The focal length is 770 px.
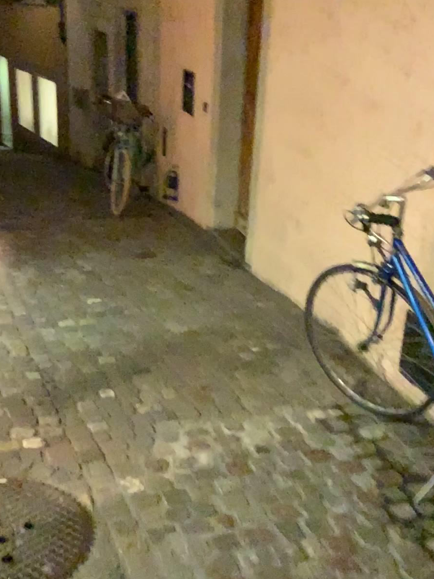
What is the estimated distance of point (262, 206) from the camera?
4.98m

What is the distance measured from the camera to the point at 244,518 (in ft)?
7.69

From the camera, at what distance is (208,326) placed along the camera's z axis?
13.6ft

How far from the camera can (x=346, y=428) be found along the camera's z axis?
302 centimetres

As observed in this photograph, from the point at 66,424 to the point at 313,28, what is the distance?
264 cm

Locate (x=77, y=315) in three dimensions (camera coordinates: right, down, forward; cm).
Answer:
(-77, 14, 426)

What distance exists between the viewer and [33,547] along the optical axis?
217 centimetres

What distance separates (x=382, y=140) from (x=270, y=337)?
3.72 feet

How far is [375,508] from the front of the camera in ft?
7.99

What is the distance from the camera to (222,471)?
2.66 metres

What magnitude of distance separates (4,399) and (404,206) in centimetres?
176

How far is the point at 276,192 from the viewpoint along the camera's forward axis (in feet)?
15.7

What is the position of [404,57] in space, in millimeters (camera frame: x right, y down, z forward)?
(788, -973, 3320)

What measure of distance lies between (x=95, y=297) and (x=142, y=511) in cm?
233

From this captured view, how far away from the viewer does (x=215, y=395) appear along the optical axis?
3.31 meters

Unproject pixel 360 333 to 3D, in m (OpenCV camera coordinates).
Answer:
(0.64, 0.20, 3.42)
